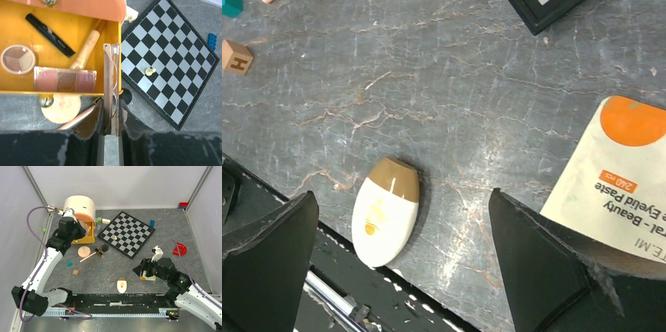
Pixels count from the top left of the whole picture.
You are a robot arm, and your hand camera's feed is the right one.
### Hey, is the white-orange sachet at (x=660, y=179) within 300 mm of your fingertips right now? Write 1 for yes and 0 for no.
1

